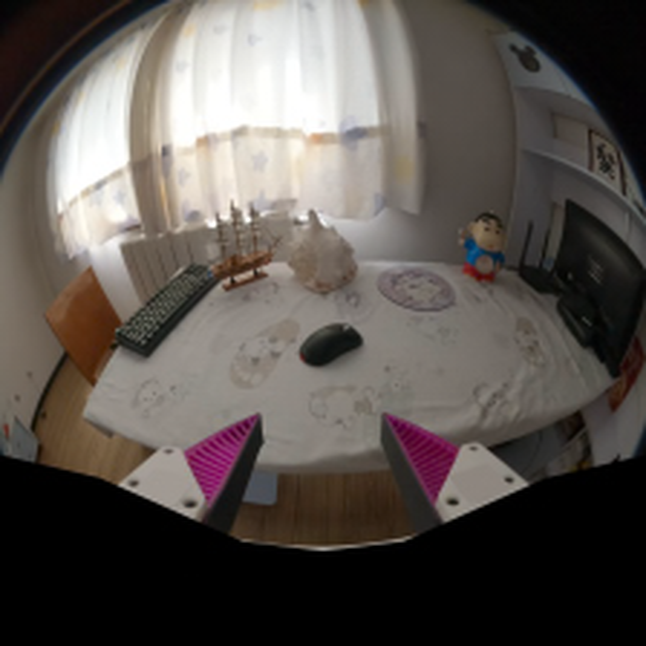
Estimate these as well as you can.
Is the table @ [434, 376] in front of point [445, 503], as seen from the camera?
No

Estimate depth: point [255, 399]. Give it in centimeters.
Approx. 39.3 cm

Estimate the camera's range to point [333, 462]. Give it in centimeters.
Approx. 31.8 cm

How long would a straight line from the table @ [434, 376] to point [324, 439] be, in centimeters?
Approx. 23.1 cm

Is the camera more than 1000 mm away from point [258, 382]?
No

